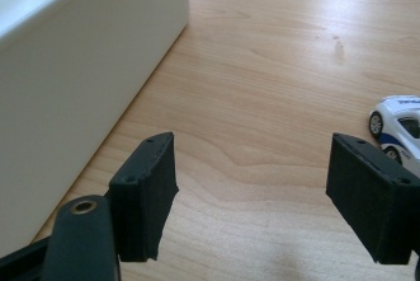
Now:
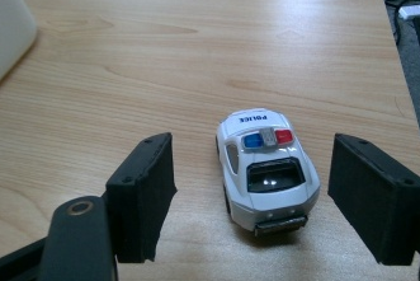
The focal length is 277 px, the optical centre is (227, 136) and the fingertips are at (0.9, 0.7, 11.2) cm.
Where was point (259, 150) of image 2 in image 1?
out of view
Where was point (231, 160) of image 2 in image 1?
[408, 129]
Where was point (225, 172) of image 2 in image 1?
[401, 138]
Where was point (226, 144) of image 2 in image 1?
[397, 117]
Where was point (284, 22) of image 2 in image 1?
[405, 28]
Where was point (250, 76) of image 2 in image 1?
[383, 71]
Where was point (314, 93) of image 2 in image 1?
out of view
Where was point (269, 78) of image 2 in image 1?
[400, 74]
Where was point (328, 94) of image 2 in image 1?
out of view
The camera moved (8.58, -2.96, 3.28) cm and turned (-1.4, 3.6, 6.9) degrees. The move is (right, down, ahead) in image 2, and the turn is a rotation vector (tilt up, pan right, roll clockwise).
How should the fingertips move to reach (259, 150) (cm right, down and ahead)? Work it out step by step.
Same point in image 1: out of view, so can't triangulate
Estimated depth ~ 11.2 cm
Right of the camera = (x - centre x) * depth / focal length = (259 - 227) * 11.2 / 277 = 1.3 cm
Down from the camera = (y - centre y) * depth / focal length = (150 - 136) * 11.2 / 277 = 0.6 cm
Offset = (right, down, depth) - fingertips = (1.3, 0.6, 11.2) - (0.9, 0.7, 11.2) = (0.4, -0.1, 0.0) cm
Between the fingers? yes
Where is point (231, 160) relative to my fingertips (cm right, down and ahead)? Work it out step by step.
Same point in image 1: (408, 129)
Lens distortion: small
With the camera's turn undone = (408, 129) rotated by (1.4, -3.6, -6.9) degrees = (382, 103)
Parallax in x = 382 - 231 = 151 px
Pixels from centre = 382 - 227 = 155 px
Depth = (focal length * move right - pixels from centre * move ahead) / parallax = (277 * 8.58 - 155 * 3.28) / 151 = (2376.66 - 508.4) / 151 = 1868.26 / 151 = 12.4 cm
Right of the camera = (x - centre x) * depth / focal length = (231 - 227) * 12.4 / 277 = 0.2 cm
Down from the camera = (y - centre y) * depth / focal length = (160 - 136) * 12.4 / 277 = 1.1 cm
Offset = (right, down, depth) - fingertips = (0.2, 1.1, 12.4) - (0.9, 0.7, 11.2) = (-0.7, 0.4, 1.2) cm
Between the fingers? maybe
